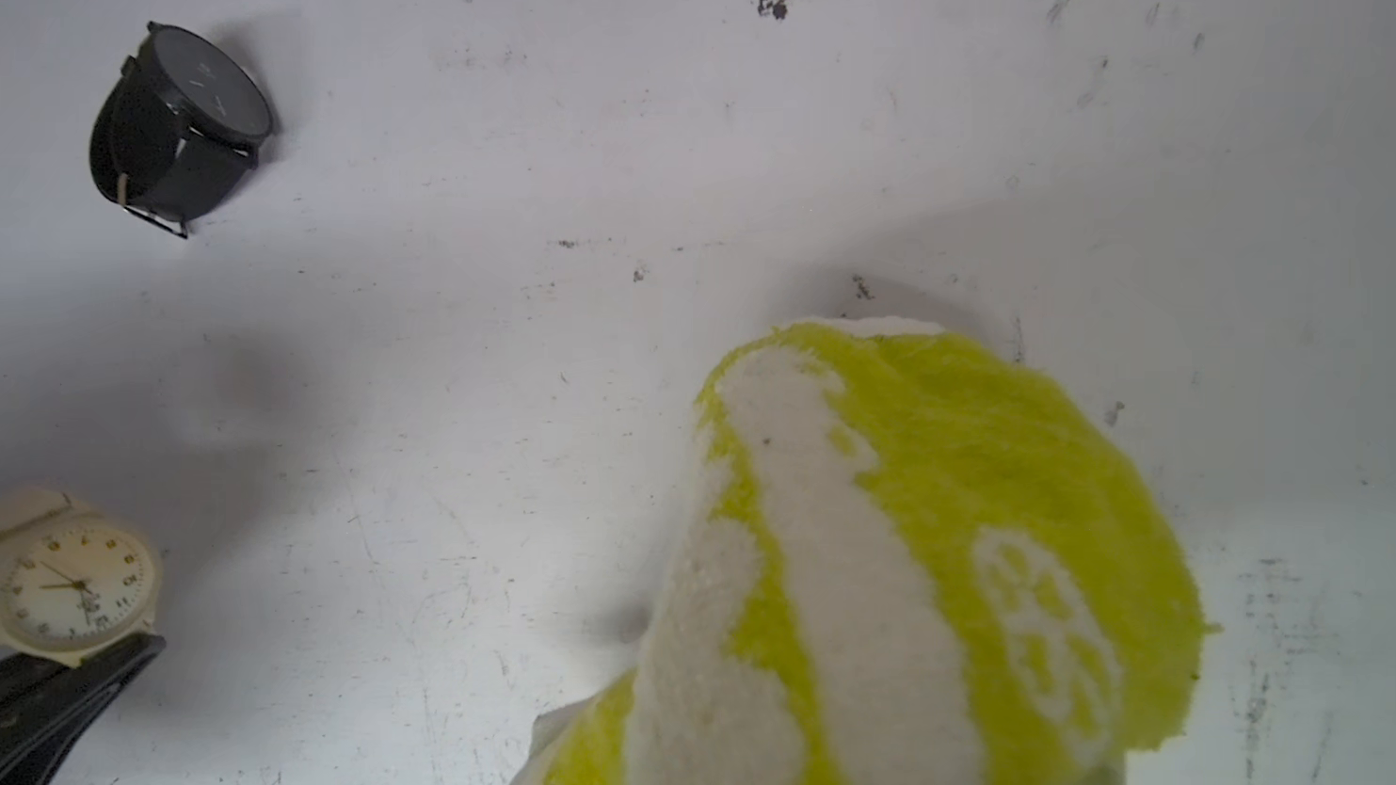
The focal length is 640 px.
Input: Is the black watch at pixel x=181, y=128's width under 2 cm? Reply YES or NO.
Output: NO.
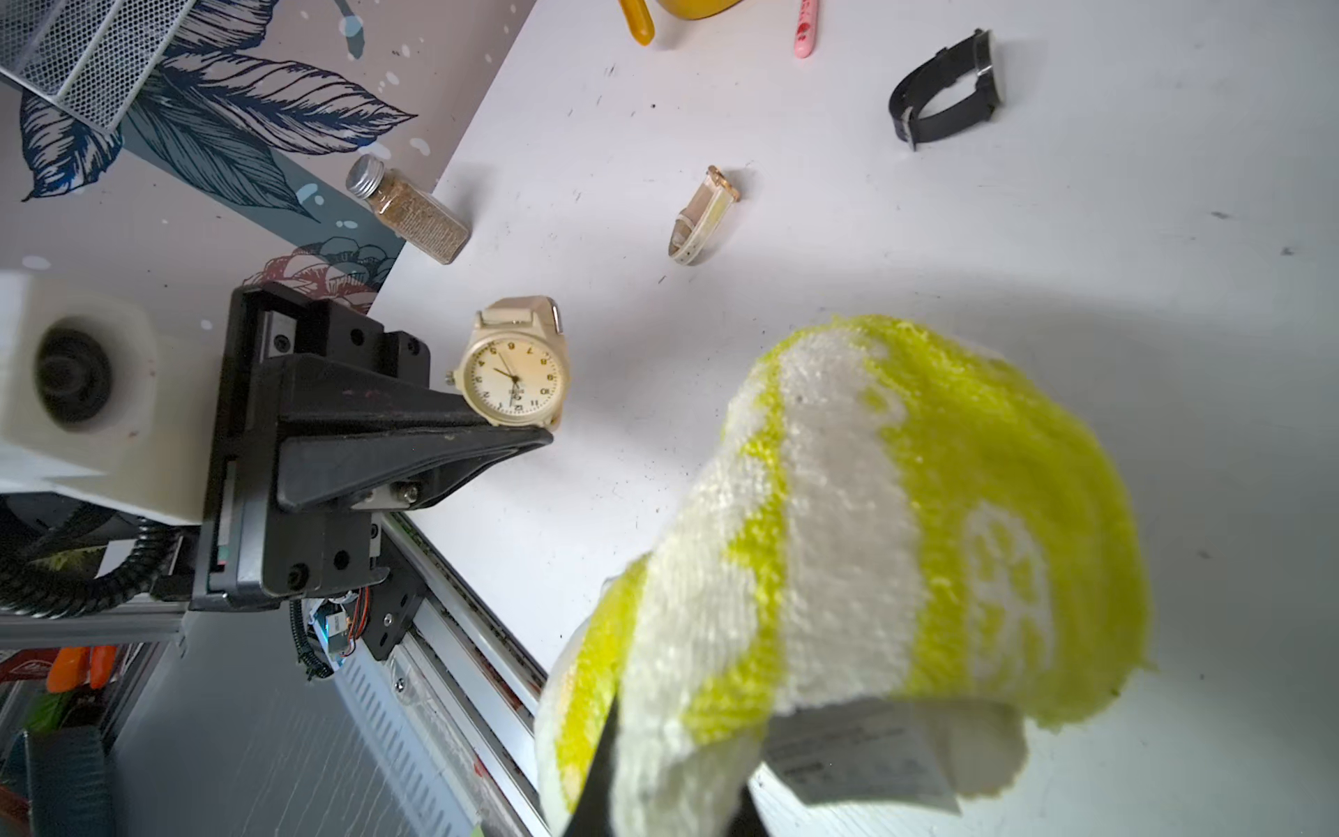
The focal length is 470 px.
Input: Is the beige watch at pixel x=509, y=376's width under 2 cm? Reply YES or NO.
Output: NO.
